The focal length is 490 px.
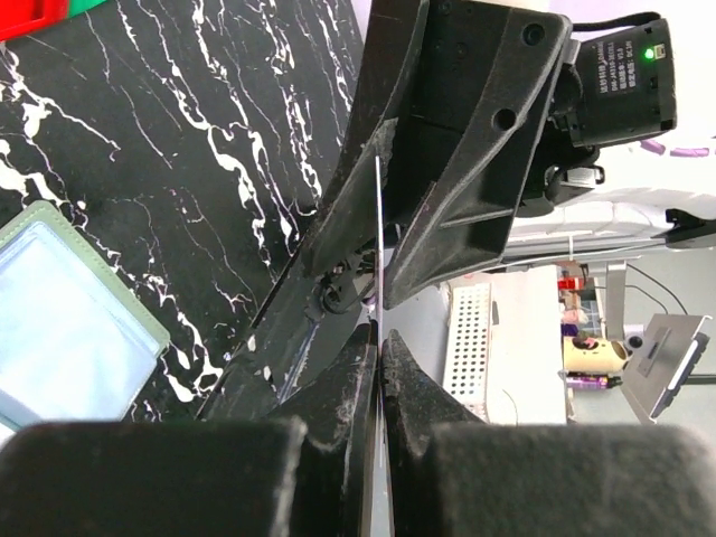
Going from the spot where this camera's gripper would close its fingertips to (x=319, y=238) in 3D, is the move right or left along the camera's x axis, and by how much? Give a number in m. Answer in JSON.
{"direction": "left", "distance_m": 0.020}

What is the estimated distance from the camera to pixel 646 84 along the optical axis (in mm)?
226

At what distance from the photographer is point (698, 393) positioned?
305.0cm

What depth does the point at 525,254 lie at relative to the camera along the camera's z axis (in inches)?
32.49

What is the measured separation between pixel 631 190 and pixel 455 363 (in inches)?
22.68

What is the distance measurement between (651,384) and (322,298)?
0.671 m

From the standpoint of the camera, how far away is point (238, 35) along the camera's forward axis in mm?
397

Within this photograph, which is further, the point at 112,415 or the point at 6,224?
the point at 112,415

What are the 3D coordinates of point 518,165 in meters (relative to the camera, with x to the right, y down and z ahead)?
(0.066, -0.042, 0.195)

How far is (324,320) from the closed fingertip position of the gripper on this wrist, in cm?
34.3

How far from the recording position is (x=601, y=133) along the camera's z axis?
0.242 metres

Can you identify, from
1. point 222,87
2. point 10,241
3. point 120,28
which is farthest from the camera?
point 222,87

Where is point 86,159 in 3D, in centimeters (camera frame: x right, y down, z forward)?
(-14.3, -5.8, 26.2)

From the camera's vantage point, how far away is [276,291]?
418mm

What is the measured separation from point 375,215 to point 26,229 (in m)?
0.156

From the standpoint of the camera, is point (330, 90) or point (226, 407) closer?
point (226, 407)

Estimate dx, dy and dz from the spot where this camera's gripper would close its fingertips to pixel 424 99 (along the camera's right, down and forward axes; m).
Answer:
(0.023, -0.092, 0.057)

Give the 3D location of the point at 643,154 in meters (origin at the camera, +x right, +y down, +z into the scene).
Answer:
(0.217, -0.086, 0.353)

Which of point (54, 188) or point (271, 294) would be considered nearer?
point (54, 188)

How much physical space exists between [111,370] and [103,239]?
71 millimetres

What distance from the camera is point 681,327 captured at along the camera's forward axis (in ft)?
2.617

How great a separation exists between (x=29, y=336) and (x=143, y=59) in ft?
0.593

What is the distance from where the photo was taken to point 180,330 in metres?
0.312

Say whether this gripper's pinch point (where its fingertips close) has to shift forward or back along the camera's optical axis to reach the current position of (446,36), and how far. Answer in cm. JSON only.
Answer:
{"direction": "forward", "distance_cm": 4.7}

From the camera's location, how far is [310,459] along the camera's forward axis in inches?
1.60

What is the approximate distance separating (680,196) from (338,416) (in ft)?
1.367

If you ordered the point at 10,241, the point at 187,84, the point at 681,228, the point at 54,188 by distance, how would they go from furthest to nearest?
the point at 681,228, the point at 187,84, the point at 54,188, the point at 10,241
